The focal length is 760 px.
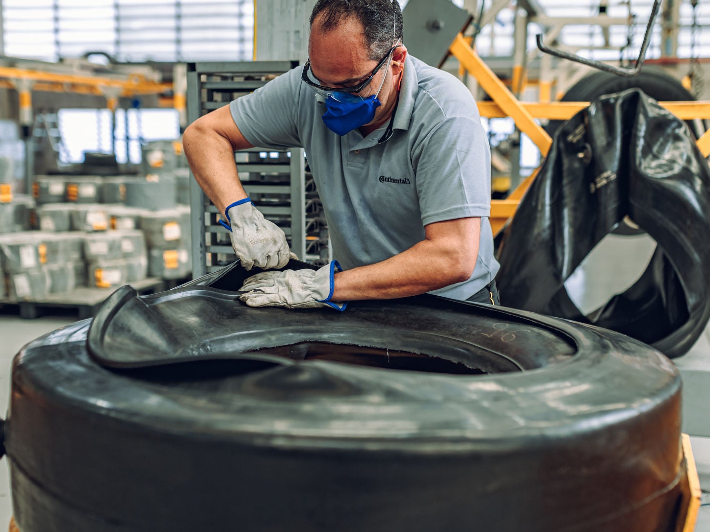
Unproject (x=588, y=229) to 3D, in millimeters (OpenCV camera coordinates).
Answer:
(800, -126, 2614)

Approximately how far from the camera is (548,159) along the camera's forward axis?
2652 mm

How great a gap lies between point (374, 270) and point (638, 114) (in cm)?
147

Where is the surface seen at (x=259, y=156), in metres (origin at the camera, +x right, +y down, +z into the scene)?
(-0.37, -0.42, 2.95)

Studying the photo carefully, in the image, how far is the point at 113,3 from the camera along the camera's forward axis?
1694 cm

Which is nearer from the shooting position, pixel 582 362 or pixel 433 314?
pixel 582 362

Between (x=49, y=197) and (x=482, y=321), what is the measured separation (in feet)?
22.3

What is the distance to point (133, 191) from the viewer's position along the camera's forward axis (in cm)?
689

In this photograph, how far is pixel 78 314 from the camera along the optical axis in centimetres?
564

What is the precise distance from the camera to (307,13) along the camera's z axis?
3044 millimetres

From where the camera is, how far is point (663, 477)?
38.5 inches

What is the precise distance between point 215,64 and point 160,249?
387 centimetres

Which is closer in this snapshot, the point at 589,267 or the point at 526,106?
the point at 526,106

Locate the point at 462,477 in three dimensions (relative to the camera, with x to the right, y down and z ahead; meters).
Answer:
(0.11, 0.22, 0.79)

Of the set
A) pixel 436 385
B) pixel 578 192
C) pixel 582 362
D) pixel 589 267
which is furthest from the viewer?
pixel 589 267

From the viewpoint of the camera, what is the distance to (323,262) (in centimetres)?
309

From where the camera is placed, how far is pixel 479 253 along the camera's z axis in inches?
75.1

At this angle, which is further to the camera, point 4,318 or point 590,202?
point 4,318

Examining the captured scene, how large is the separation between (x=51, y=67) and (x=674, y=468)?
32.7ft

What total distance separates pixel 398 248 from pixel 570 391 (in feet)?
3.08

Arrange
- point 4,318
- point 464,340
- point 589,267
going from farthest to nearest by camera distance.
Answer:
point 589,267 → point 4,318 → point 464,340

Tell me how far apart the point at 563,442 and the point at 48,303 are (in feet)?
17.3

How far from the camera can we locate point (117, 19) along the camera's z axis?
1699cm
